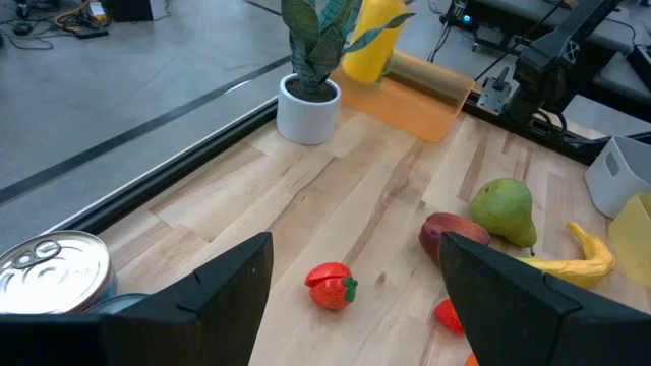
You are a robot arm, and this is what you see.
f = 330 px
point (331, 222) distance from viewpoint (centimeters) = 41.8
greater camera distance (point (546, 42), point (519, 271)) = point (546, 42)
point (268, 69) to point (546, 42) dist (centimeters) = 213.4
